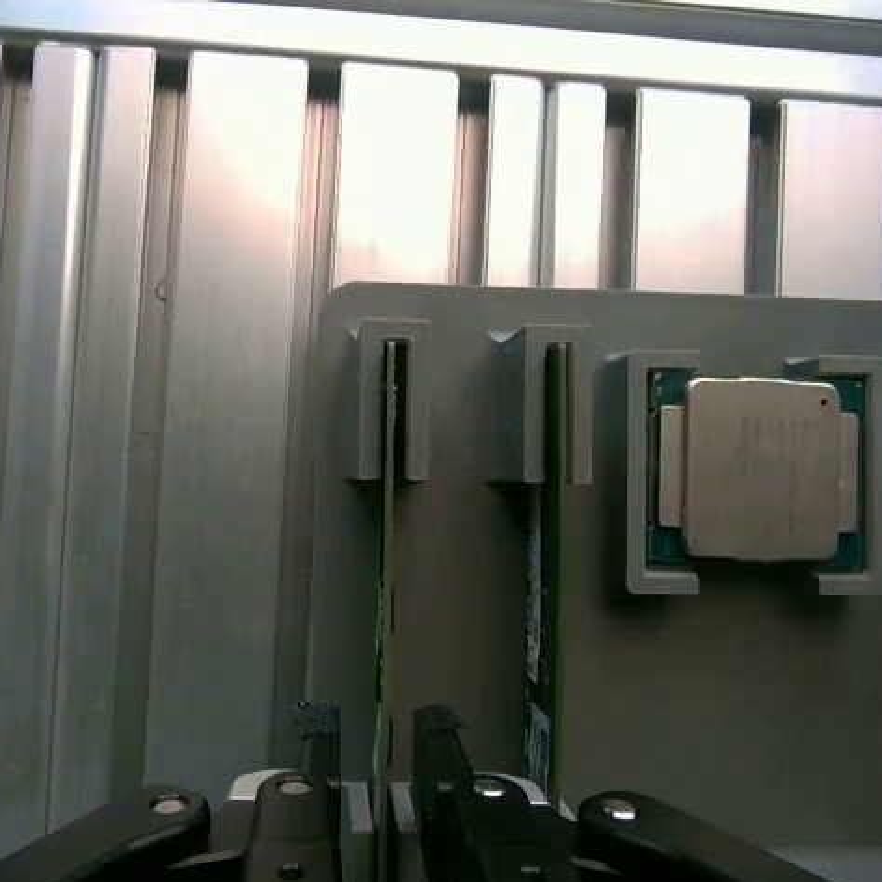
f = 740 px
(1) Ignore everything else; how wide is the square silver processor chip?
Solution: 38 millimetres.
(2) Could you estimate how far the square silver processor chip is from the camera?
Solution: 171 millimetres.
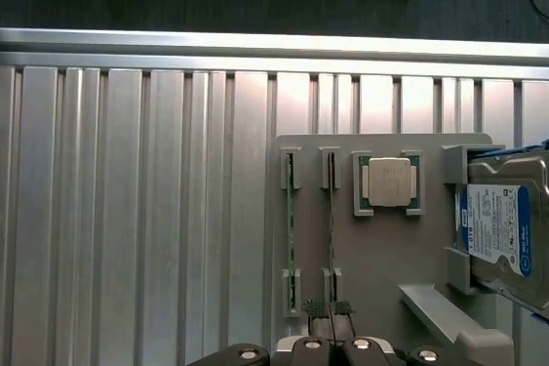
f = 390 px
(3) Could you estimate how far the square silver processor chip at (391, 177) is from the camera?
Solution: 344 millimetres.
